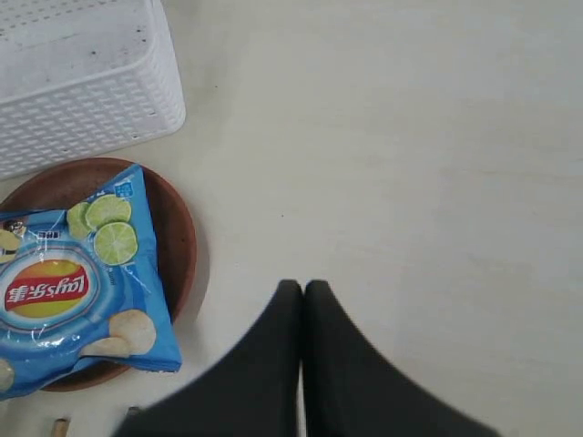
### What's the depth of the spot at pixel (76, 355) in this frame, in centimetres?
around 24.0 centimetres

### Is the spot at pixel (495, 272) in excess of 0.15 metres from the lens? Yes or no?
yes

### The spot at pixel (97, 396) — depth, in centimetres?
around 27.8 centimetres

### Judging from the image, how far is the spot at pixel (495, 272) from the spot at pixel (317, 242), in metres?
around 0.113 metres

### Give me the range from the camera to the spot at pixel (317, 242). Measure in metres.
around 0.300 metres

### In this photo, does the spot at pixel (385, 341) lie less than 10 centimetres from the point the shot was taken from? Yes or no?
no

